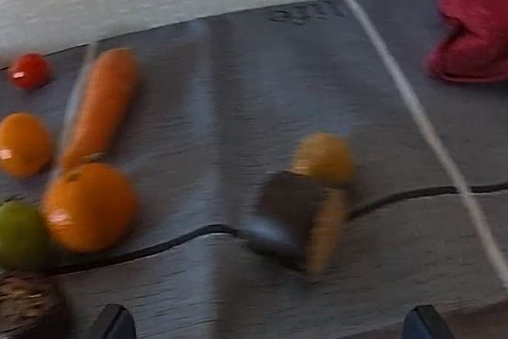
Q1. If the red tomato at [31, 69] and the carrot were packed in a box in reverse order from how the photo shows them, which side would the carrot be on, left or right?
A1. left

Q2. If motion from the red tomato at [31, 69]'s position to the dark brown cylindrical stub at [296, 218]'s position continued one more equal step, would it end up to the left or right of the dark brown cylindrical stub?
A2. right

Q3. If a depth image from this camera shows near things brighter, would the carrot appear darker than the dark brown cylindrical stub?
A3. yes

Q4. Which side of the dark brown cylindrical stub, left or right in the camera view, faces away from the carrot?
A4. right

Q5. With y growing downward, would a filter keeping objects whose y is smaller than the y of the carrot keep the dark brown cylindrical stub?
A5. no

